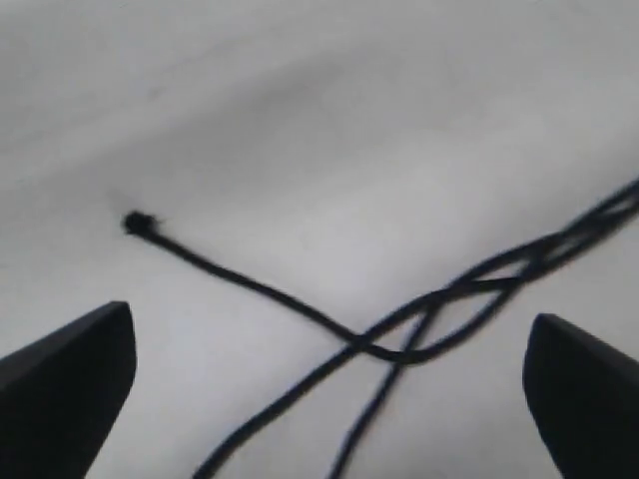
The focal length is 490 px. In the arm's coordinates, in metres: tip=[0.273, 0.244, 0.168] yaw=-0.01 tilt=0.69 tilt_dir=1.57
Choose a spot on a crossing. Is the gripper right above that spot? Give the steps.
Crossing: pixel (399, 351)
Where the gripper would land: (317, 376)
Gap right in the image ≈ 0.049 m
Gap up in the image ≈ 0.014 m
Image right, in the arm's axes = (cos(yaw), sin(yaw)) = (cos(-0.01), sin(-0.01)) = (1.000, -0.010)
Image up, in the arm's axes = (-sin(yaw), cos(yaw)) = (0.010, 1.000)
Move = gap right · image right + gap up · image up = 0.049 · (1.000, -0.010) + 0.014 · (0.010, 1.000) = (0.049, 0.014) m
Goal = tip + move = (0.273, 0.244) + (0.049, 0.014) = (0.322, 0.258) m
Distance to move = √(0.049² + 0.014²) = 0.051 m
Lined up (within 0.02 m)? 0.051 ≥ 0.02, so no
